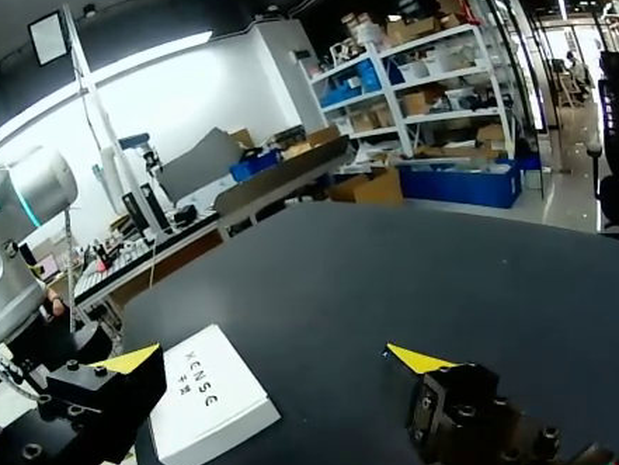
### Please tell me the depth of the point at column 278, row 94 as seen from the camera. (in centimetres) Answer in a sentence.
The range from the camera to the point at column 278, row 94 is 367 centimetres.

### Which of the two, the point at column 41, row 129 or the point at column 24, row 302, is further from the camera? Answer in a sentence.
Between the point at column 41, row 129 and the point at column 24, row 302, the greater distance from the camera belongs to the point at column 41, row 129.

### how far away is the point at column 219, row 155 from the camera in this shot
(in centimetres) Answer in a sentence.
The point at column 219, row 155 lies at roughly 315 centimetres from the camera.

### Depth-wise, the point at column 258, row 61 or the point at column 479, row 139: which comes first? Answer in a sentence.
In the comparison between the point at column 258, row 61 and the point at column 479, row 139, the closer to the camera is the point at column 479, row 139.

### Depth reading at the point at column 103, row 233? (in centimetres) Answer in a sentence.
The z-distance from the camera to the point at column 103, row 233 is 273 centimetres.

